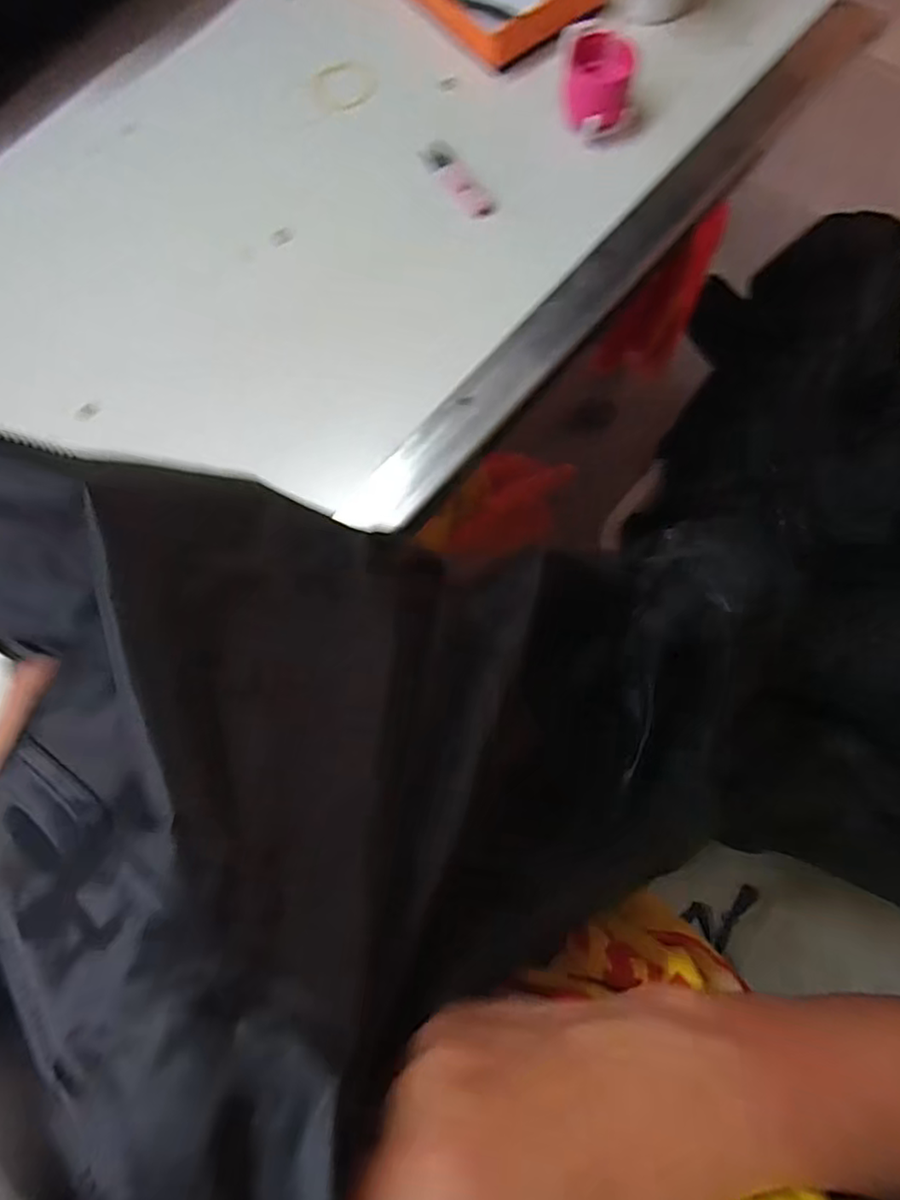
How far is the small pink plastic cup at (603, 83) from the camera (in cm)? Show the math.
Edge pixels: (605, 28), (591, 137)
Actual size ~ 10.3 cm
Apparent size = sqrt((605 - 591)**2 + (137 - 28)**2) = 110 px
Focal length ~ 630 px
Depth = focal length * actual size / apparent size = 630 * 10.3 / 110 = 59.0 cm
